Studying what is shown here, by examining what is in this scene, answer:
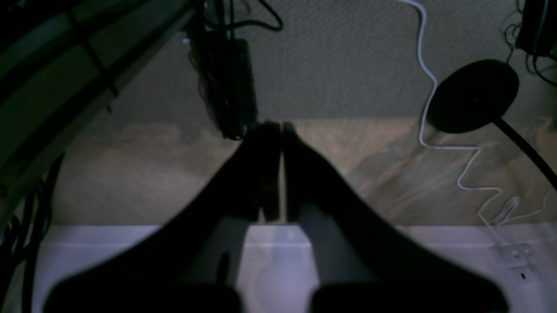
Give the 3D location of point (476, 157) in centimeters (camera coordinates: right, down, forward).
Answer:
(35.2, 0.1, 42.2)

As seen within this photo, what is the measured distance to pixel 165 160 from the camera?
0.399m

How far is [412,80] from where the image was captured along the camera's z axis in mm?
327

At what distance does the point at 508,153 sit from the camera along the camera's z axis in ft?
1.370

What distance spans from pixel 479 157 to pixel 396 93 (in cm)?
22.7

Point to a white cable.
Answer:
(443, 147)

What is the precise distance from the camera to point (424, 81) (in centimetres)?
32.8

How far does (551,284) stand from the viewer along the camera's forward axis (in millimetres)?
484

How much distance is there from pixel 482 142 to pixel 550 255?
0.373m

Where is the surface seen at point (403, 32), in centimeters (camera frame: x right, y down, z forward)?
(15.0, -15.0, 28.6)

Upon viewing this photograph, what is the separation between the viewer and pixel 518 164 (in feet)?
1.436

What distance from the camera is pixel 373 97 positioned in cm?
34.1

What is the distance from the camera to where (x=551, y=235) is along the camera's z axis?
1.764 ft

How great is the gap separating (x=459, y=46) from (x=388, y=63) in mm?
87
